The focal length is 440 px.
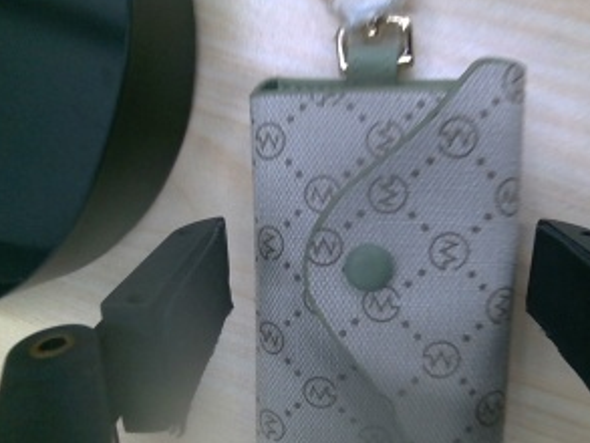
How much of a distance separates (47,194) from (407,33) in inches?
4.59

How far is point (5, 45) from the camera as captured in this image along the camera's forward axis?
13.7 centimetres

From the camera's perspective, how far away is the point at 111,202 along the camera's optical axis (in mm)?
114

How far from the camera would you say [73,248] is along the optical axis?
0.381 feet

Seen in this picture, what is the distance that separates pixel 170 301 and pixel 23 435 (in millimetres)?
25

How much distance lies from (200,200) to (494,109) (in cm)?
8.3

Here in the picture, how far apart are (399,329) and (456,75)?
65 mm

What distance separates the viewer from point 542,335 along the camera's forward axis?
11.2 cm

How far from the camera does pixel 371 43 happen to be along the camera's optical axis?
0.109 m

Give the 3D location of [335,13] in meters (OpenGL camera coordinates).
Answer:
(0.011, 0.055, -0.113)

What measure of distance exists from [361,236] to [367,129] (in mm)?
23

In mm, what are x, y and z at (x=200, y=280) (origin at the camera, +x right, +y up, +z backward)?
(-17, -11, -83)

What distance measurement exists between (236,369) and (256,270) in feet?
0.140

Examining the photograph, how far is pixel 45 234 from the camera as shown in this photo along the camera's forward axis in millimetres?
145

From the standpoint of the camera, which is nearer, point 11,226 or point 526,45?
point 526,45

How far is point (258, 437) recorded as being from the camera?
0.119 metres

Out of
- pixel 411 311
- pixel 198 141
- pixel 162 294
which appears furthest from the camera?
pixel 198 141

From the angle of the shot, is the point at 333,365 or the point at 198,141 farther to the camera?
the point at 198,141

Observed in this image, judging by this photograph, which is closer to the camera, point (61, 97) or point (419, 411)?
point (419, 411)

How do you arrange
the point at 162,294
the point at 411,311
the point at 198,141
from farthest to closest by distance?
1. the point at 198,141
2. the point at 411,311
3. the point at 162,294

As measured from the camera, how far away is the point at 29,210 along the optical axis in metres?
0.145

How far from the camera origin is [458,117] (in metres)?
0.086

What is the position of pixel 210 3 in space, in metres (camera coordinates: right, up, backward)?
(-0.023, 0.060, -0.122)
